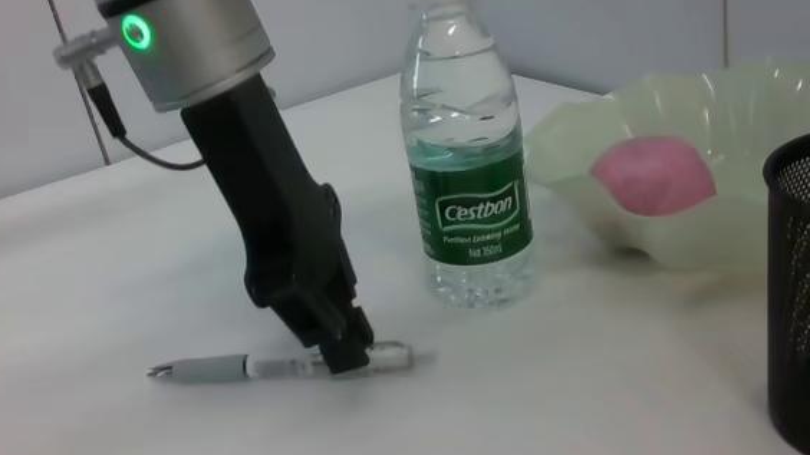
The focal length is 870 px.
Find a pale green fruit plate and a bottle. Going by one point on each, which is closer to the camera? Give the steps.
Pale green fruit plate: pixel (741, 112), depth ≈ 56.0 cm
Bottle: pixel (460, 112), depth ≈ 41.9 cm
Depths: 41.9 < 56.0
Closer: bottle
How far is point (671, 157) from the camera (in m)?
0.458
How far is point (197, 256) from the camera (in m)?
0.599
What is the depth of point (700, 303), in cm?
43.4
